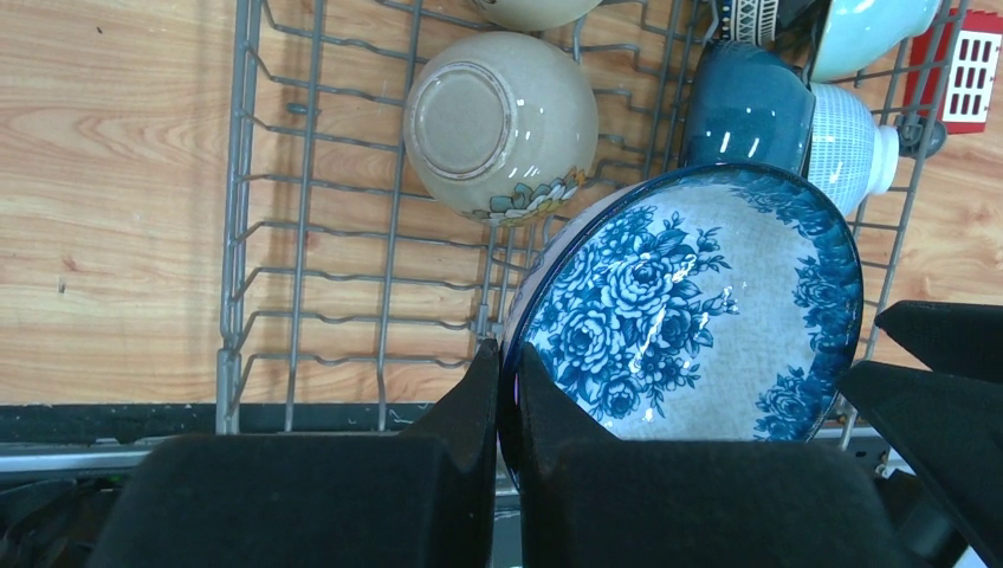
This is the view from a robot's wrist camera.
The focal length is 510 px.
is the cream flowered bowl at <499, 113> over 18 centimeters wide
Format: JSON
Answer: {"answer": false}
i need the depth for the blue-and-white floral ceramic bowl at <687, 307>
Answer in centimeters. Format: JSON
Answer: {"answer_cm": 18.3}
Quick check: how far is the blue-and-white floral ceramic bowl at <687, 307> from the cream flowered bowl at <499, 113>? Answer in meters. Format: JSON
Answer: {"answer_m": 0.136}
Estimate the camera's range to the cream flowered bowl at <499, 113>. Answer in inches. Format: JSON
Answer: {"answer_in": 10.0}
